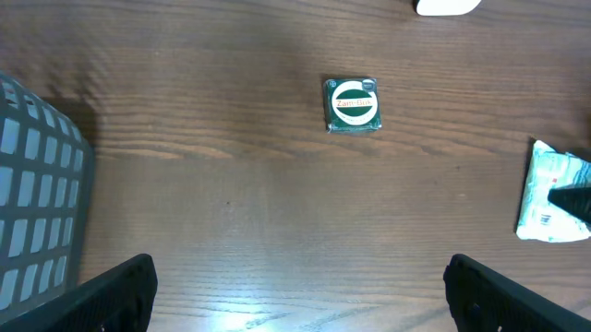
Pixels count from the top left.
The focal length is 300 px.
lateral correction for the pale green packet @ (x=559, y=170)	Right
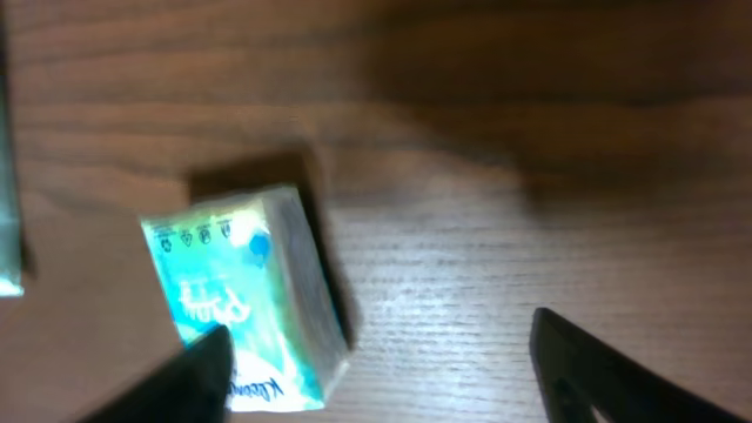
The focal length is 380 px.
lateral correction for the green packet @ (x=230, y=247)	Left
